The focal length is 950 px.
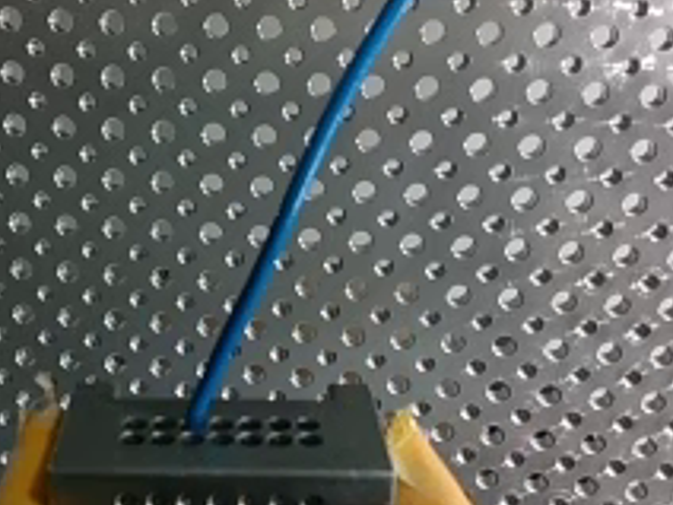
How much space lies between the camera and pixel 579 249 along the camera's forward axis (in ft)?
1.269

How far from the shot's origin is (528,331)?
39.6 cm

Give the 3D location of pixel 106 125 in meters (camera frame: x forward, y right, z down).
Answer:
(0.371, -0.090, -0.050)

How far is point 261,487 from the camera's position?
4.37 inches

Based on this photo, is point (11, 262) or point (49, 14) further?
point (11, 262)

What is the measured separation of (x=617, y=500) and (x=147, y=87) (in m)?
0.258

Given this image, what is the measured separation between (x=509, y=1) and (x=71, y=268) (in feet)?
0.647

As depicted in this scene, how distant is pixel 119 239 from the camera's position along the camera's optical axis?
1.259 feet

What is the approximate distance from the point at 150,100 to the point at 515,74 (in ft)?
0.449

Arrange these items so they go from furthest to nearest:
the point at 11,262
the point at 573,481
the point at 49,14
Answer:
the point at 573,481
the point at 11,262
the point at 49,14

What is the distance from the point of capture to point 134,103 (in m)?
0.369

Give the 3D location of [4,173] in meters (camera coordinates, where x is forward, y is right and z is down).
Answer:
(0.376, -0.134, -0.033)

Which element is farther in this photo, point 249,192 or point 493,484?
point 493,484

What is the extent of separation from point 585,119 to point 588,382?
106 mm

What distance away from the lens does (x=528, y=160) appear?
37.7cm

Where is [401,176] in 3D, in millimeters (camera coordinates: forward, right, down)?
(378, 25, -29)

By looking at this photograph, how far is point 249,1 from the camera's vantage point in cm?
36.0

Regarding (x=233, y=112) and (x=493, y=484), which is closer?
(x=233, y=112)

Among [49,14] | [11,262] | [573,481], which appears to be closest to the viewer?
[49,14]

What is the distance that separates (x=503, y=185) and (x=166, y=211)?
131 mm

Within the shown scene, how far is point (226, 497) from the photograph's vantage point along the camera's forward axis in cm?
11.1

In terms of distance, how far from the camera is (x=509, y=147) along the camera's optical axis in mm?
376

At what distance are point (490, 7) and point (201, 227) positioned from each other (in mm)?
135
